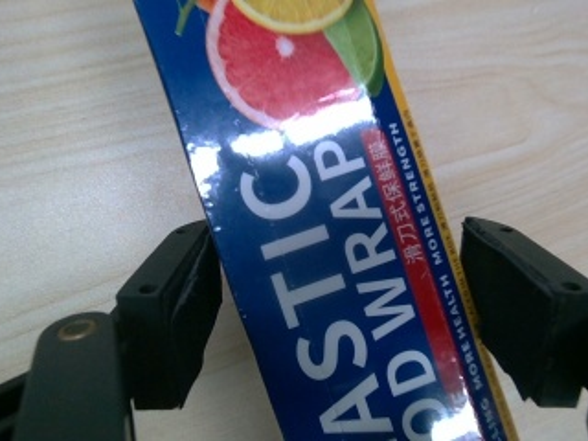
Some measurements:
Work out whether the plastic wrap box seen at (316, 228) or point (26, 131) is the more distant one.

Point (26, 131) sits farther back.

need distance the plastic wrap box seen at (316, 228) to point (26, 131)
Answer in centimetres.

That's roughly 9.9 centimetres.

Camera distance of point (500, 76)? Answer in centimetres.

Approximately 15.4 centimetres.

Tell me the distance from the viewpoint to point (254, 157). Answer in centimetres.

I'd estimate 7.8 centimetres.

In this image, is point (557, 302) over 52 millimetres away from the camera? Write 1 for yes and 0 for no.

1

